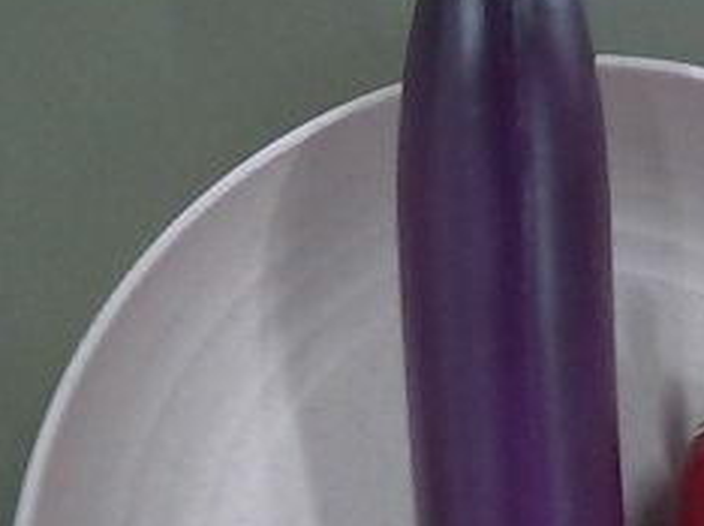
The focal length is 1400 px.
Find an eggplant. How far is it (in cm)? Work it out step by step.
Position in the image: (503, 124)
Edge pixels: (415, 486), (616, 474)
Size in the image = sqrt((616 - 415)^2 + (486 - 474)^2) = 201 px
True size: about 3.7 cm
Depth = focal length * true size / size in the image = 1400 * 3.7 / 201 = 25.8 cm
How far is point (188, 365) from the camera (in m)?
0.283
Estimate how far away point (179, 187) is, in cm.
30.5
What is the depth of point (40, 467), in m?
0.263
